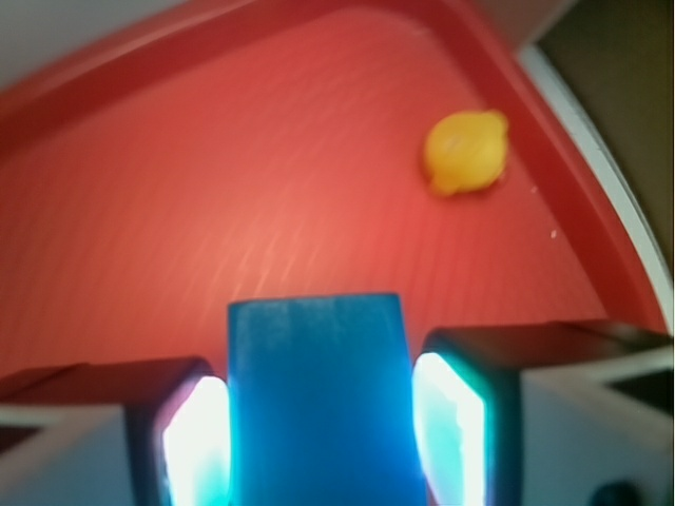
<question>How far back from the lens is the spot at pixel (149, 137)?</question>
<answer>The camera is 133 millimeters from the spot at pixel (149, 137).</answer>
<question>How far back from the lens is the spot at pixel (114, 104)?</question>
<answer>The camera is 133 millimeters from the spot at pixel (114, 104).</answer>
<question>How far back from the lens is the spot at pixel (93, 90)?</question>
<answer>The camera is 129 millimeters from the spot at pixel (93, 90).</answer>
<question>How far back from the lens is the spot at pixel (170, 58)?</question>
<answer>The camera is 135 millimeters from the spot at pixel (170, 58).</answer>
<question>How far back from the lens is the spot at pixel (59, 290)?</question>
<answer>The camera is 122 millimeters from the spot at pixel (59, 290).</answer>
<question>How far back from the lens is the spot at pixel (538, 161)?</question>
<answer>The camera is 148 millimeters from the spot at pixel (538, 161).</answer>
